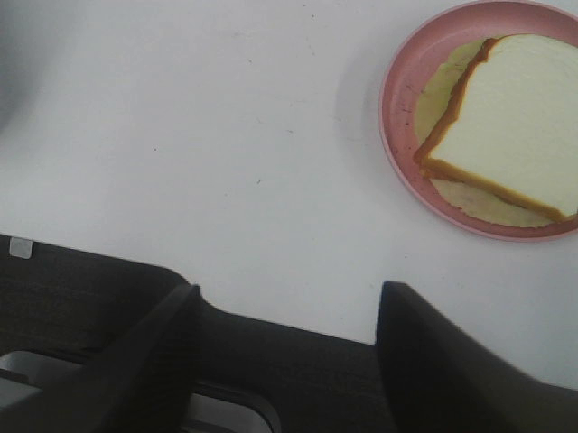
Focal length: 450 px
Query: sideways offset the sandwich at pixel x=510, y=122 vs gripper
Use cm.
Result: right by 16.9 centimeters
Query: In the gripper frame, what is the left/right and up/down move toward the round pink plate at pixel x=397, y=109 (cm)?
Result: right by 10.1 centimeters / up by 0.5 centimeters
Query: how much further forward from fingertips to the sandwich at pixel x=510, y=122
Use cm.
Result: about 23.2 centimeters
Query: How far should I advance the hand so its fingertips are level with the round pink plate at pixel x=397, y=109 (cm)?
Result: about 29.5 centimeters
